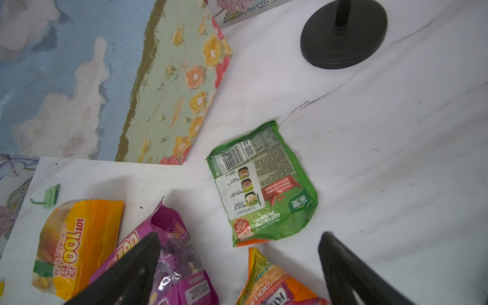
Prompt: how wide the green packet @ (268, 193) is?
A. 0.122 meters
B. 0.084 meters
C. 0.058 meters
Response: A. 0.122 meters

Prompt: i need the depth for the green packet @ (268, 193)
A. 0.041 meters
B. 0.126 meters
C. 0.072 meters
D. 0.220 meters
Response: D. 0.220 meters

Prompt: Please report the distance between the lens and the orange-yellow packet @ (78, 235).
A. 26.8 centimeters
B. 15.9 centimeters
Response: A. 26.8 centimeters

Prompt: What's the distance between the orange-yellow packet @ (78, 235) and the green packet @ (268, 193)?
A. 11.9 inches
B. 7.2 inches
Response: A. 11.9 inches

